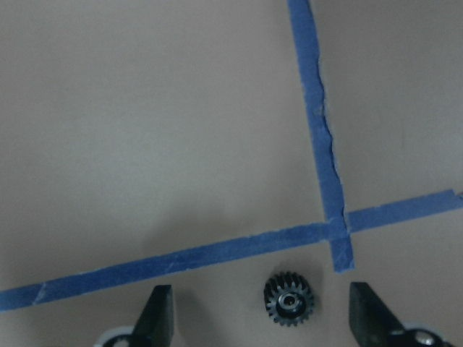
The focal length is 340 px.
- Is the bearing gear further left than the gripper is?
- No.
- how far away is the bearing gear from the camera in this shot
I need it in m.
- 0.153 meters.
